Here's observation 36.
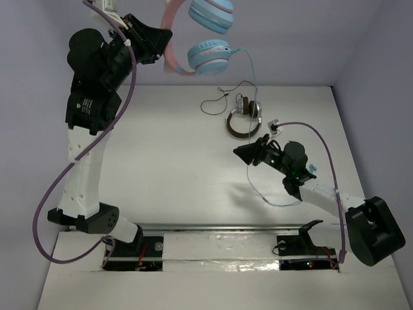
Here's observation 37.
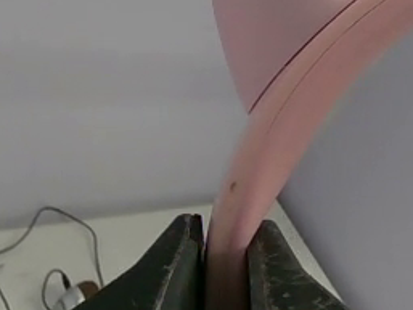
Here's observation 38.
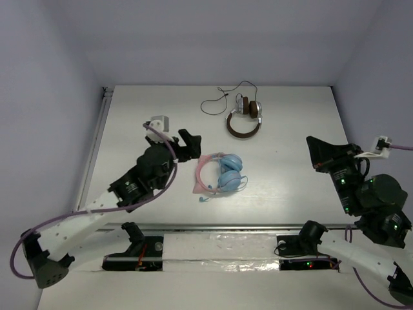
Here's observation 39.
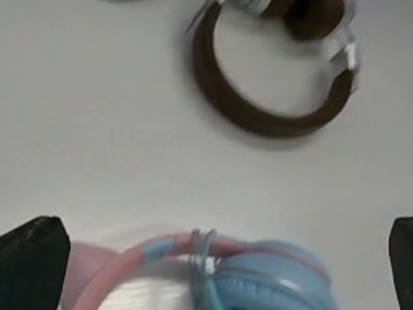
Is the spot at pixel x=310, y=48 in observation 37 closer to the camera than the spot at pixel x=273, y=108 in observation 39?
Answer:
yes
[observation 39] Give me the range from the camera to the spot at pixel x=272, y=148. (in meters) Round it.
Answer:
0.54
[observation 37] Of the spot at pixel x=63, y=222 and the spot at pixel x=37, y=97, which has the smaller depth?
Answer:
spot at pixel x=37, y=97
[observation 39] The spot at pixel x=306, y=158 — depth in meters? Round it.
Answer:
0.54
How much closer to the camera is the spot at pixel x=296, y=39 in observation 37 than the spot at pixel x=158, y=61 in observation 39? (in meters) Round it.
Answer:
0.41
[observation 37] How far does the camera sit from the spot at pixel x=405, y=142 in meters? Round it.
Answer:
0.94
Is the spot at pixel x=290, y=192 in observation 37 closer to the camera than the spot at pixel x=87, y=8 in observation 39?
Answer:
no
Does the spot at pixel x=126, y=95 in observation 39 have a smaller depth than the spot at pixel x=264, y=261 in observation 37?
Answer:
no
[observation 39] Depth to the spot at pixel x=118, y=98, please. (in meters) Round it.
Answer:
0.50
